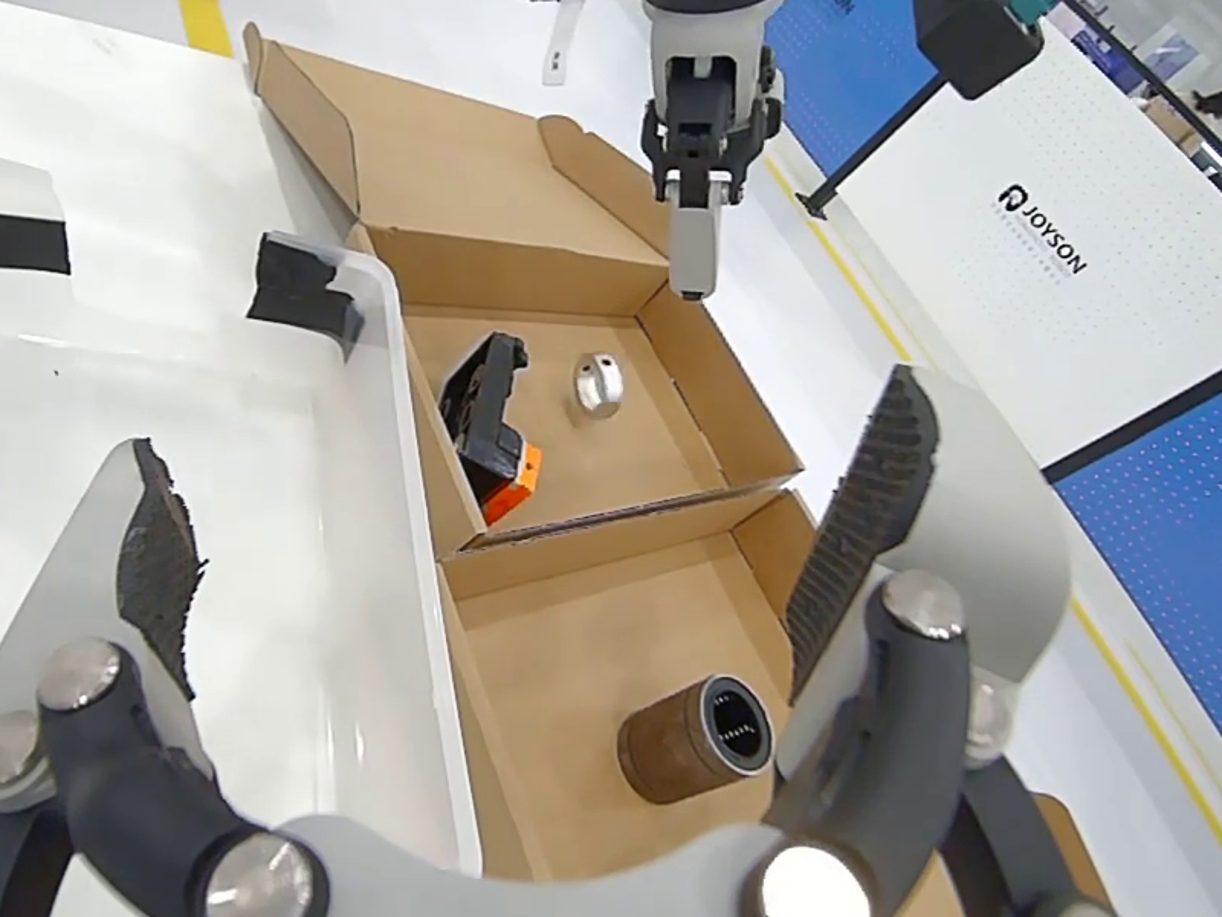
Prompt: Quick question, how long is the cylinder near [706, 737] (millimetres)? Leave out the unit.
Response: 83

